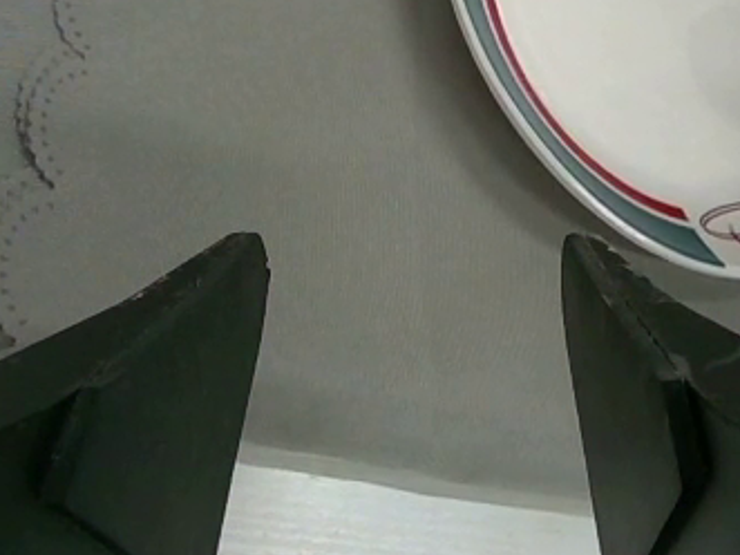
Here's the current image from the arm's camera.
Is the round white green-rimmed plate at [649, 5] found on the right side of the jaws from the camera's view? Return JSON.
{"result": true}

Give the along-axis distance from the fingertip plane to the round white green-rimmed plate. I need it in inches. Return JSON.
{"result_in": 6.6}

